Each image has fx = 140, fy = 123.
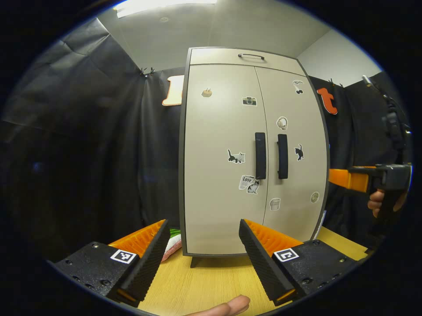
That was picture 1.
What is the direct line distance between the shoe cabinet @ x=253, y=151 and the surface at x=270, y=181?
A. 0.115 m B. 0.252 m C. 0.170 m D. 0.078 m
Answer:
A.
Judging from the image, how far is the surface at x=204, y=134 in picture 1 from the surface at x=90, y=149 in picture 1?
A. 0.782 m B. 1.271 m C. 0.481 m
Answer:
C.
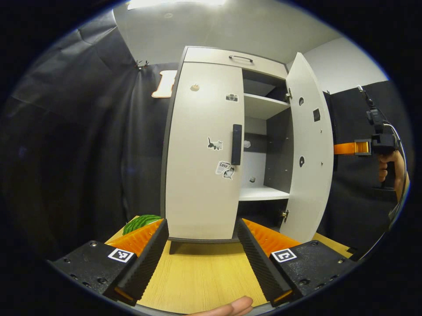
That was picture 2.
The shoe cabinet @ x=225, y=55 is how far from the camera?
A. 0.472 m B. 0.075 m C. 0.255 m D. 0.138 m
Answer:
A.
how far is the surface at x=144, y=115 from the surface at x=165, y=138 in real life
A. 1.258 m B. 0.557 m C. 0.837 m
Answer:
B.
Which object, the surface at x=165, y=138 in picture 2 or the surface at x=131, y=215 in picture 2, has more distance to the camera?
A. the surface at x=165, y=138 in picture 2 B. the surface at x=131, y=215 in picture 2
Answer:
B.
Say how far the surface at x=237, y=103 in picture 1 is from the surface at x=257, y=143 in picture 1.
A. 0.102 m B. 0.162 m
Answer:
B.
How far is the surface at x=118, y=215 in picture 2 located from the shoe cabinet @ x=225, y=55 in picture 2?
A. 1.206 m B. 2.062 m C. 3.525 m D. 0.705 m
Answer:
A.
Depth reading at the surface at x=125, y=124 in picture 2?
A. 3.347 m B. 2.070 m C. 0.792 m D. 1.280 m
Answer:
C.
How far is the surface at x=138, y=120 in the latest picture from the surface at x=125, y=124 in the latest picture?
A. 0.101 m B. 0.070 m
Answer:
A.
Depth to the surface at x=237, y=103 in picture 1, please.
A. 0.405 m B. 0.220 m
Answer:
A.
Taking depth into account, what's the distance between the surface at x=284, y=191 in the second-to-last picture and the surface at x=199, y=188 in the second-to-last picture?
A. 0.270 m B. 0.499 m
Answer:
A.
